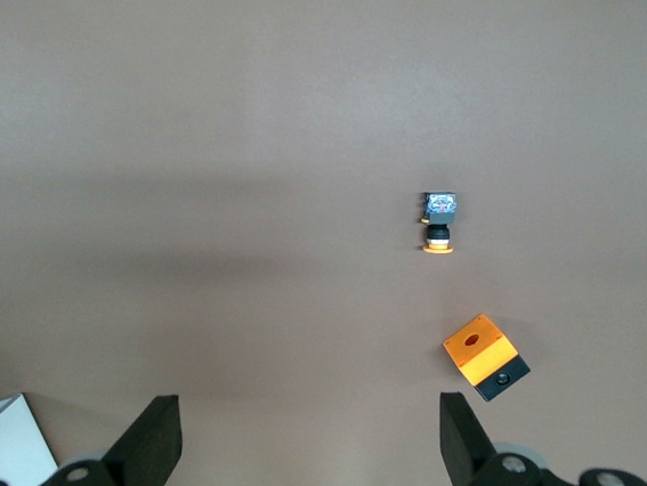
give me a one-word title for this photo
gripper
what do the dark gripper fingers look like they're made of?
they look like black plastic, with what seem to be metal screws or pins.
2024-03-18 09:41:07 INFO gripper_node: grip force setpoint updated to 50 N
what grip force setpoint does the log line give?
50 N
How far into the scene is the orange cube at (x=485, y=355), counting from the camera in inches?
In this image, the depth of the orange cube at (x=485, y=355) is roughly 21.6 inches.
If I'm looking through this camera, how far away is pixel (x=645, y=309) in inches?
From the lens, pixel (x=645, y=309) is about 24.5 inches away.
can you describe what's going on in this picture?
a plain grey-beige surface is seen from above, with two small objects on the right side: an orange and black block, and a little dark piece with an orange rim at one end. two black gripper fingers poke in from the bottom edge, and part of a pale white object shows in the lower left corner.
